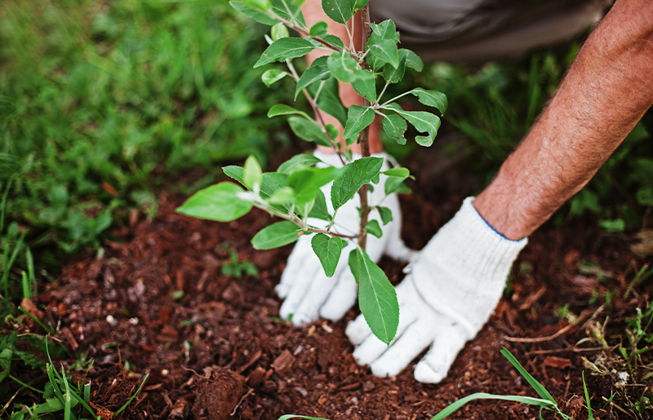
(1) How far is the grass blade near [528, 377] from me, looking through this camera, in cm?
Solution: about 43.6 centimeters
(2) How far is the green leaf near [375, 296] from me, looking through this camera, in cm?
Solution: about 41.2 centimeters
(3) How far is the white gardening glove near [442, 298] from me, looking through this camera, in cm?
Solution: about 53.5 centimeters
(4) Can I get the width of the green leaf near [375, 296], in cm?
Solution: about 3.2 centimeters
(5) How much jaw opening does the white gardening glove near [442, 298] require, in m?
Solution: about 0.102 meters
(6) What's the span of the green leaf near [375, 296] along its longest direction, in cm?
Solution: about 8.5 centimeters
